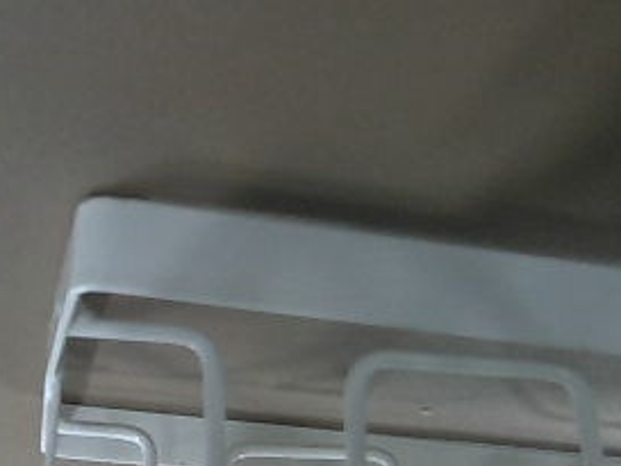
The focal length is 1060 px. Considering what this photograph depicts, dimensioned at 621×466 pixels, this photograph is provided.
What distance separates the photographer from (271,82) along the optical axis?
12.5 centimetres

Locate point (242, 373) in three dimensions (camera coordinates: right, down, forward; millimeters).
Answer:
(-15, 32, 235)

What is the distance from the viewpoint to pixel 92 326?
16.9 centimetres

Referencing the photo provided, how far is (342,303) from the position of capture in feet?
0.507

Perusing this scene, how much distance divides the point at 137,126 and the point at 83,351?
100mm

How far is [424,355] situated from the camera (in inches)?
7.19

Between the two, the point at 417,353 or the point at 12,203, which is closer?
the point at 12,203

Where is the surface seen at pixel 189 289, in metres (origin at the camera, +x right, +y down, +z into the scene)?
(-0.017, 0.008, 0.149)

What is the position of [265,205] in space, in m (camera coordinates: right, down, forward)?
(-0.007, -0.004, 0.155)

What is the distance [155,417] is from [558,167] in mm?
155

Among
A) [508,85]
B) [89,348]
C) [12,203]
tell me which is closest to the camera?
[508,85]

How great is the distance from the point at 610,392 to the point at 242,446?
0.084m

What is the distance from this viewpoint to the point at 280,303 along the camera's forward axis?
152 millimetres

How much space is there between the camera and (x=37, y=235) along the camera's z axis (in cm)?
16.7

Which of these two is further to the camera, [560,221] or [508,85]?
[560,221]

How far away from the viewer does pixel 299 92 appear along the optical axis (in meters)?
0.127

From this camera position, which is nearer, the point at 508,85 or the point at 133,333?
the point at 508,85

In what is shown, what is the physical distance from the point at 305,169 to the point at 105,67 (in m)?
0.034

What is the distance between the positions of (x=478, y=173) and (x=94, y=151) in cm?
5.1

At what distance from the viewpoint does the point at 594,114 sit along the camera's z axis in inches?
5.17

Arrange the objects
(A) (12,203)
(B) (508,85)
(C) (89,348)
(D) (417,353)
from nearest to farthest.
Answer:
(B) (508,85)
(A) (12,203)
(D) (417,353)
(C) (89,348)

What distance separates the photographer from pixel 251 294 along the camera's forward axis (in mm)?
151

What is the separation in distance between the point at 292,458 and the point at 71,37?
173mm
